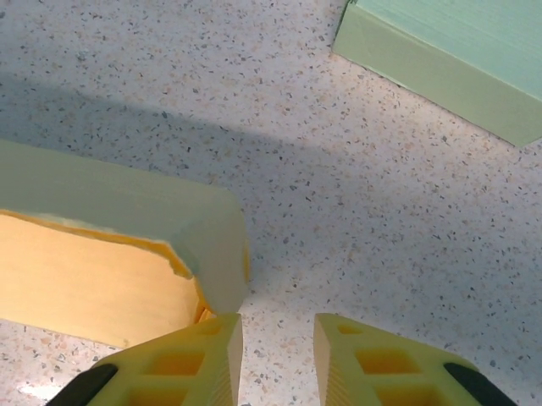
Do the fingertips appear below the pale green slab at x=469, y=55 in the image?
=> Yes.
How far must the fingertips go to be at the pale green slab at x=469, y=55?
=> Roughly 195 mm.
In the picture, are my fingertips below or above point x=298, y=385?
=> Above.
